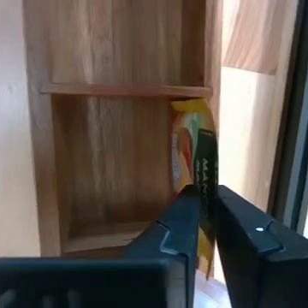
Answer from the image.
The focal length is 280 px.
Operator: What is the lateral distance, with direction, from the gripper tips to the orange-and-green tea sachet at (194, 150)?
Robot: Left 7 millimeters.
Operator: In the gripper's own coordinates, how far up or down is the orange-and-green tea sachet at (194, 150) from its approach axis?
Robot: Up 20 millimeters.
